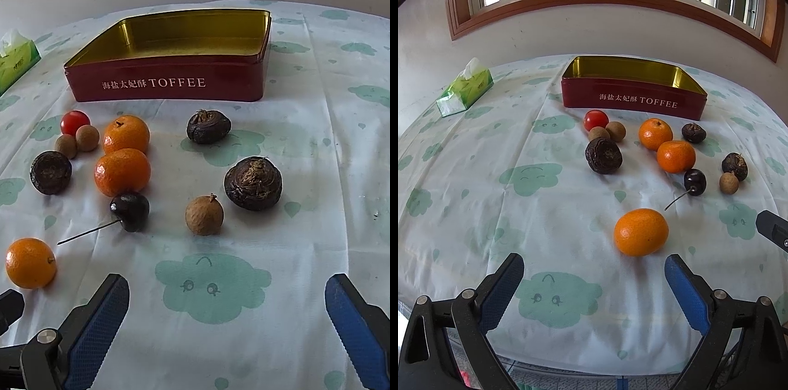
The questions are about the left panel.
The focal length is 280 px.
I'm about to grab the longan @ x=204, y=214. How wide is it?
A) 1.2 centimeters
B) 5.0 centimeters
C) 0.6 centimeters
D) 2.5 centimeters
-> D)
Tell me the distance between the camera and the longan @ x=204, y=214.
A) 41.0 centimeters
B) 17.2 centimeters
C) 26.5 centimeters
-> B)
